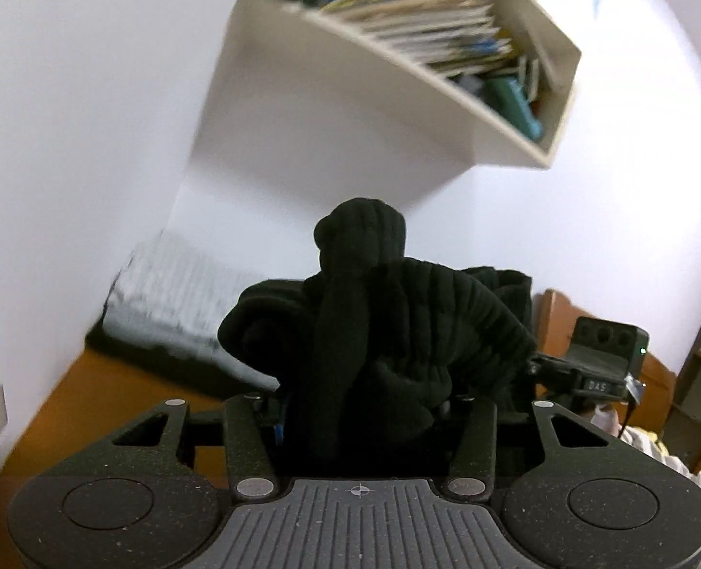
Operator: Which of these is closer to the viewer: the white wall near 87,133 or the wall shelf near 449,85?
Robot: the white wall
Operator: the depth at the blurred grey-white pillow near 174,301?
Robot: 39.6 cm
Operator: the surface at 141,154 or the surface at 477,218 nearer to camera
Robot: the surface at 141,154
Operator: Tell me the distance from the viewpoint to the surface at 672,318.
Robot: 114.9 cm
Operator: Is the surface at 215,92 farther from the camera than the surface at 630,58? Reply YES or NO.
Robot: NO
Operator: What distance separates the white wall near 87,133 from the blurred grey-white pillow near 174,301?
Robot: 25.4 cm
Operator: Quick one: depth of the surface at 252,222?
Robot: 64.6 cm
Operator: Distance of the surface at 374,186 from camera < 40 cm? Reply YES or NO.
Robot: NO
